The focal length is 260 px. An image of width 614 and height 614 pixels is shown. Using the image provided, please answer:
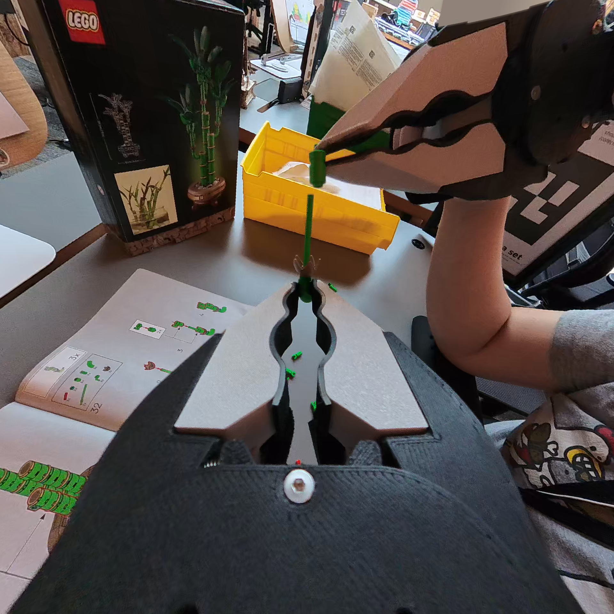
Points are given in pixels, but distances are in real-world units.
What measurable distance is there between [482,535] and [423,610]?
0.051 ft

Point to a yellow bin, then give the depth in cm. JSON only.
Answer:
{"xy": [299, 206], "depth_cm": 45.3}

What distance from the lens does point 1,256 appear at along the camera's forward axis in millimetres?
313

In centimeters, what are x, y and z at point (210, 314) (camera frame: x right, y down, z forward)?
(-13.1, 1.0, 35.1)

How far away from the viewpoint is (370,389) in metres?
0.07

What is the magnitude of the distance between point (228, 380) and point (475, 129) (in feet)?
0.54

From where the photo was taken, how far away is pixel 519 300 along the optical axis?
1.852 ft

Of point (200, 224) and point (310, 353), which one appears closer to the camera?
point (310, 353)

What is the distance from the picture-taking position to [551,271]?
1243 millimetres

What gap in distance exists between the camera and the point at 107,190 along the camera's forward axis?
0.957 feet

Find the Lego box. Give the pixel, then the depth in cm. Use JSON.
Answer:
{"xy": [143, 116], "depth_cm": 27.1}

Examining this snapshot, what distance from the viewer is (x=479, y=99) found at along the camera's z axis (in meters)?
0.13

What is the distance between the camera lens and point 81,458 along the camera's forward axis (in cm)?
22.6

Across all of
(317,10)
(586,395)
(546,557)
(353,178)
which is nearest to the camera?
(546,557)

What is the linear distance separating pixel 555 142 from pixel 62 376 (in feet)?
1.39

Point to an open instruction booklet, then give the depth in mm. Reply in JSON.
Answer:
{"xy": [116, 349], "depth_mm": 289}

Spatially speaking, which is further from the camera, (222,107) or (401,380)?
(222,107)

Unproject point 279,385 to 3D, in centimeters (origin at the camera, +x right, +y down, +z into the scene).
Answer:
(-0.8, 2.3, 7.5)

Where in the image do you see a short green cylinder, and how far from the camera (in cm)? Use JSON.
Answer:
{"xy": [317, 168], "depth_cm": 11.8}

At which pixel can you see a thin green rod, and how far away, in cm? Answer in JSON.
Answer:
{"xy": [309, 229], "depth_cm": 12.9}

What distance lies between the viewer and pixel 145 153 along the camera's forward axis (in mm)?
294

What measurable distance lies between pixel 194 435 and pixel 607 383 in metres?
0.39
